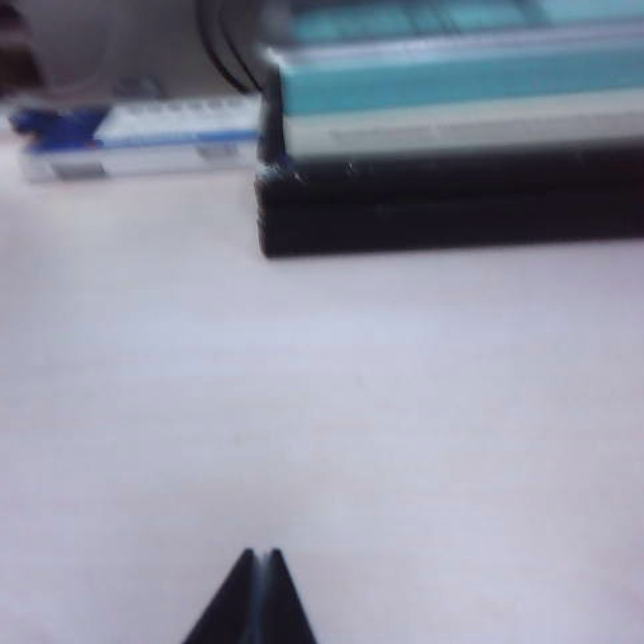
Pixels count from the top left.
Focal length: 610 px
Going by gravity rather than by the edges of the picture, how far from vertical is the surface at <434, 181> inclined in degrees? 19
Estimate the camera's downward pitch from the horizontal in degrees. 39
